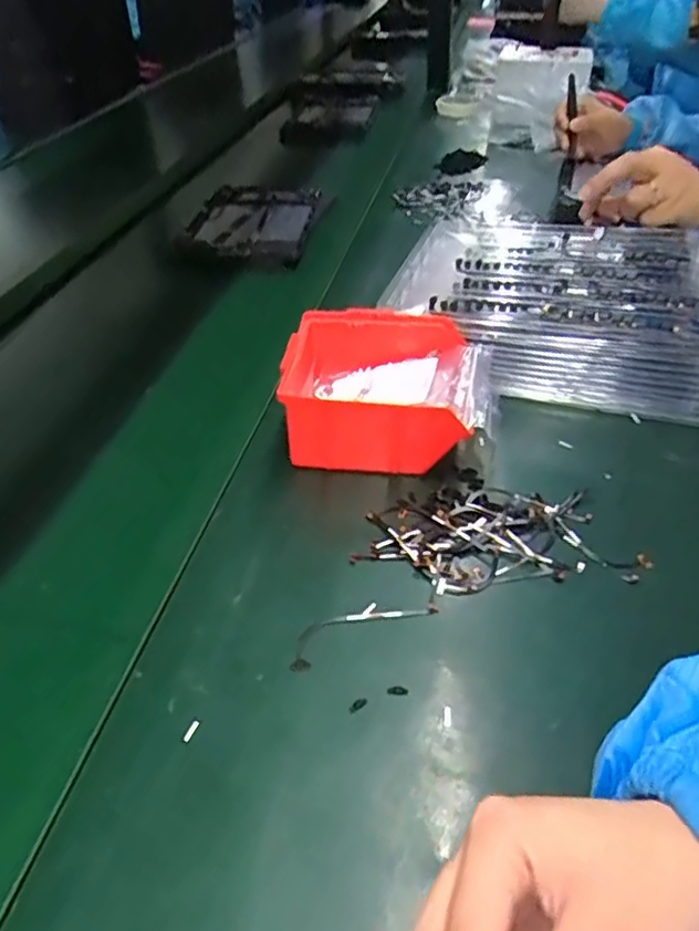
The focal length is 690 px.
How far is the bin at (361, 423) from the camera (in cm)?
52.7
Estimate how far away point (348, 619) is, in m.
0.402
